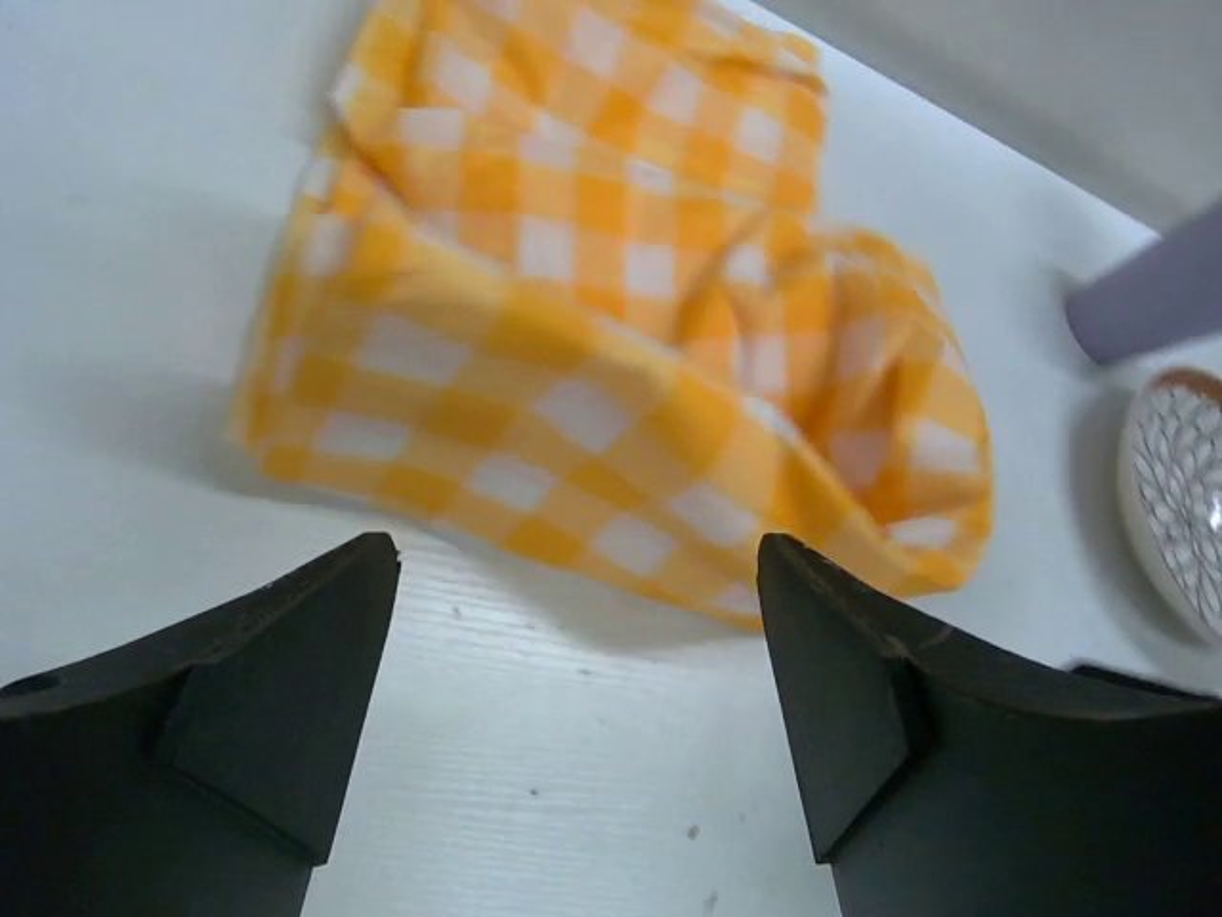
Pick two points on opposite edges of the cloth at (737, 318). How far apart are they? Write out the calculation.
Actual span ≈ 28.6 cm
Opposite edges: (307, 181), (975, 394)
Apparent span = √((975 − 307)² + (394 − 181)²) = 701 px
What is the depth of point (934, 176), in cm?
50.5
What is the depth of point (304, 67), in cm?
31.9
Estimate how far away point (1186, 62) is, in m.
0.501
